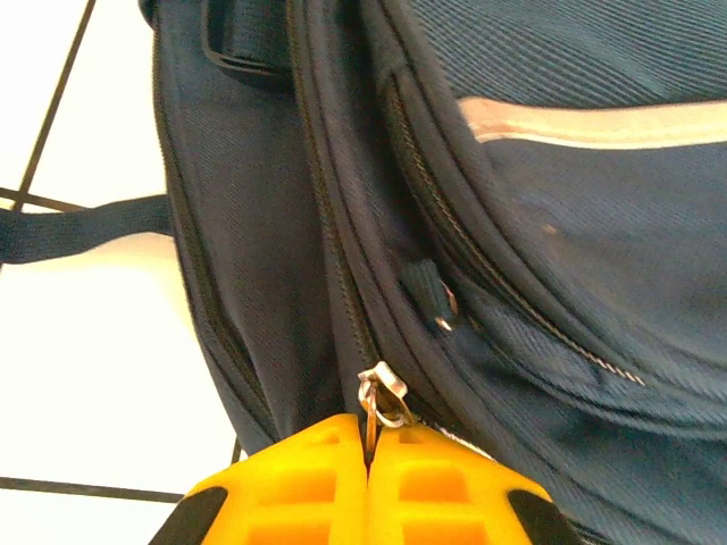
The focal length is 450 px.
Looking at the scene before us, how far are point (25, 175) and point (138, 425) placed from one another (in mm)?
105

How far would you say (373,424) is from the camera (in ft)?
0.274

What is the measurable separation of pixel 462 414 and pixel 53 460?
155 mm

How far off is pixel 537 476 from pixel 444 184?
5.5 centimetres

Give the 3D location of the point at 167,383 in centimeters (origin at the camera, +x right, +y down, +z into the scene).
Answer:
(-7.5, 4.2, 17.3)

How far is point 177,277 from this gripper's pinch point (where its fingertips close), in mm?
119

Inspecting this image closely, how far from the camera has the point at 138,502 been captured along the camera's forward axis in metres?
0.163

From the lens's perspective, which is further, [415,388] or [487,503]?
[415,388]

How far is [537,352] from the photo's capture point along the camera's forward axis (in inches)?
3.14

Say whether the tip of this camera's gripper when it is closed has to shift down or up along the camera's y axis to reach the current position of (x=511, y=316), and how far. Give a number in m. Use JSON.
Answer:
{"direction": "up", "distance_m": 0.027}

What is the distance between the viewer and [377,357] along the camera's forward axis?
0.280 feet

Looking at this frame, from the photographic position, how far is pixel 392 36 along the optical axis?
0.084 meters

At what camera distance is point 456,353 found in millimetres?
82

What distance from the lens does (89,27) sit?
0.609 ft

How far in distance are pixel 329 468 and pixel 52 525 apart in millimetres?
144

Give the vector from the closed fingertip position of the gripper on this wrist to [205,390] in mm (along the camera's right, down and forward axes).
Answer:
(-63, 11, 82)

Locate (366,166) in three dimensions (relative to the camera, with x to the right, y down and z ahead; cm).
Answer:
(0.1, -2.1, 8.6)

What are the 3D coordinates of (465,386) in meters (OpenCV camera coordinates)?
(0.018, 0.020, 0.080)

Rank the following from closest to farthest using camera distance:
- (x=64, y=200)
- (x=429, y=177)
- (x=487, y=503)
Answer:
(x=487, y=503)
(x=429, y=177)
(x=64, y=200)

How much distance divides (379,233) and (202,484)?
0.051 meters

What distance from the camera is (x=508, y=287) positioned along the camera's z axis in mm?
79

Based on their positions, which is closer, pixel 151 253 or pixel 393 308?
pixel 393 308

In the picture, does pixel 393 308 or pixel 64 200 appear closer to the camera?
pixel 393 308

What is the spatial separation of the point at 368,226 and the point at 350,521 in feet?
0.158

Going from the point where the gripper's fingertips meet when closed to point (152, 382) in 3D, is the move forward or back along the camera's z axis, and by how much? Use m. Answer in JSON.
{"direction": "forward", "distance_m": 0.077}

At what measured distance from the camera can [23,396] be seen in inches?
6.25

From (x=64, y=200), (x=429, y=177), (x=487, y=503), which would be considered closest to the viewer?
(x=487, y=503)
